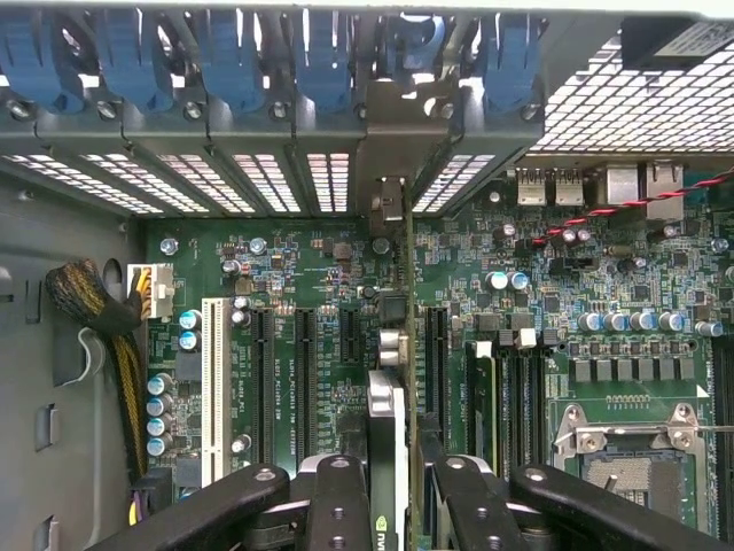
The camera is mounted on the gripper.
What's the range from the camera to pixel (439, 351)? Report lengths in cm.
21.1 centimetres
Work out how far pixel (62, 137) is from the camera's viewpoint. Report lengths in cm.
10.7 centimetres
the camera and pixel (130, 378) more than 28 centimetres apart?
no
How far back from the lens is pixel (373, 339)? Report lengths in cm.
21.5 centimetres
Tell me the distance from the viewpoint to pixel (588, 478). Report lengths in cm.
21.5 centimetres
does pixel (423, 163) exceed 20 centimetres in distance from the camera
no
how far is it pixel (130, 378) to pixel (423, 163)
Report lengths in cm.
15.6 centimetres
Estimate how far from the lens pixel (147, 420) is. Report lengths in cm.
20.5 centimetres
